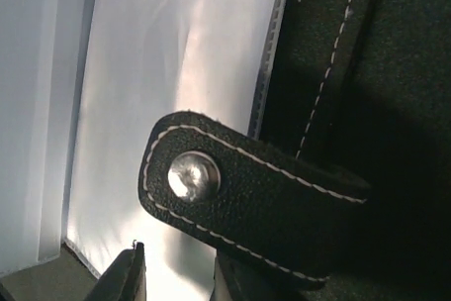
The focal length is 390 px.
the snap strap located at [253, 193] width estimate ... 2 centimetres
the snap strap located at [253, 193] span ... 4 centimetres
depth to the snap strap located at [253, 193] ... 6 centimetres
